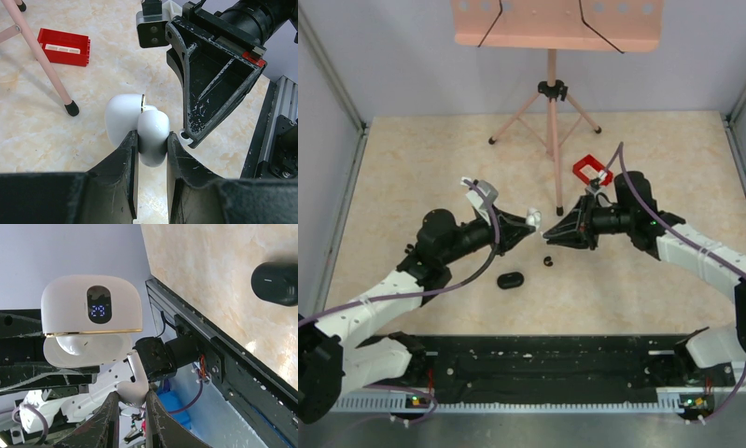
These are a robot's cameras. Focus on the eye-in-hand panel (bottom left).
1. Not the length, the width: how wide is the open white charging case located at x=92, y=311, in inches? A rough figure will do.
about 2in
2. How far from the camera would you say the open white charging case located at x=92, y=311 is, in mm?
about 127mm
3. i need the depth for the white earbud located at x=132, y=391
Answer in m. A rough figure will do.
about 0.14m
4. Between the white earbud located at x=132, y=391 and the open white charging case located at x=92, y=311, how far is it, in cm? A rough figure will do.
about 5cm
